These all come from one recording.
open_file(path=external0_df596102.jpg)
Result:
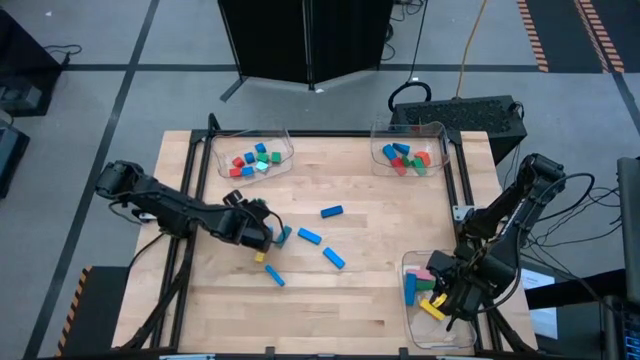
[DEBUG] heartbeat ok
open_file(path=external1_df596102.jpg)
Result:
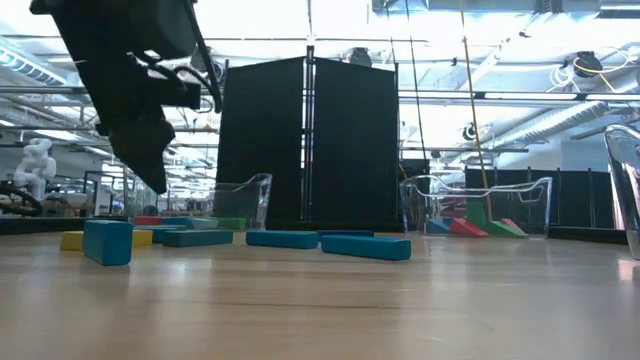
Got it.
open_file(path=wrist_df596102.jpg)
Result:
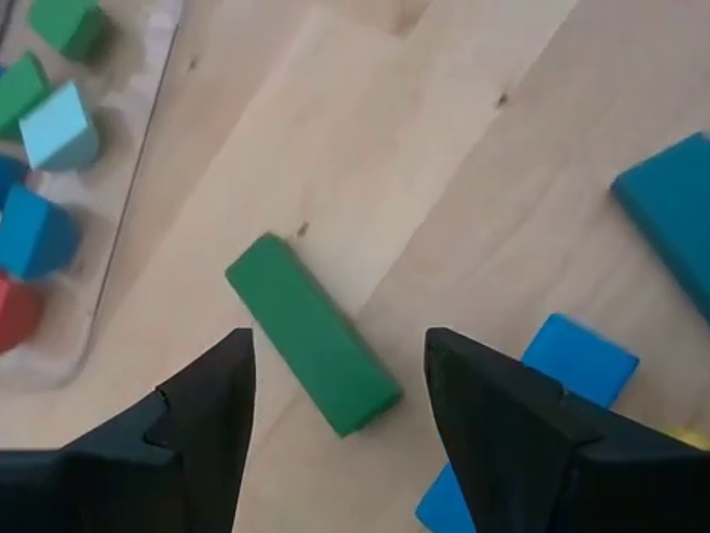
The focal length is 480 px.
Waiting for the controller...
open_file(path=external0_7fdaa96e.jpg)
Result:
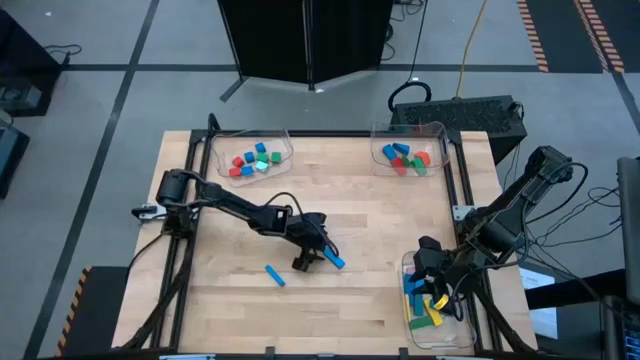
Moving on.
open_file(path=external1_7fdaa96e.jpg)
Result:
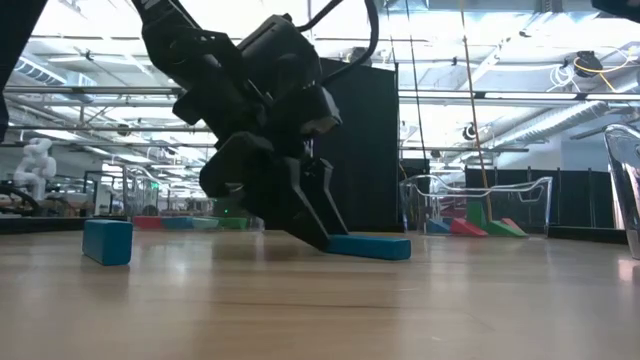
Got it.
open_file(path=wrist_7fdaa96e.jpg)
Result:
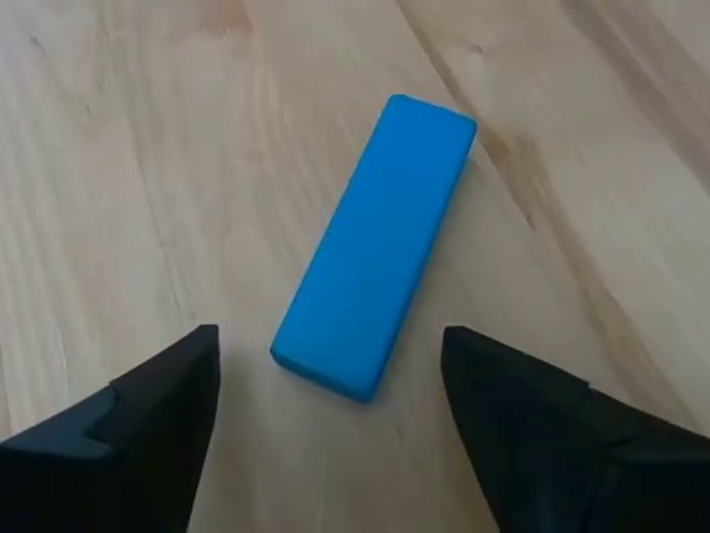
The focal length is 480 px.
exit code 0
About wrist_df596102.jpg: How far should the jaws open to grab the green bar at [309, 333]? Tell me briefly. Around 2.7 centimetres, I'd say.
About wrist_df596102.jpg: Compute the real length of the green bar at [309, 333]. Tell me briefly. About 7.6 centimetres.
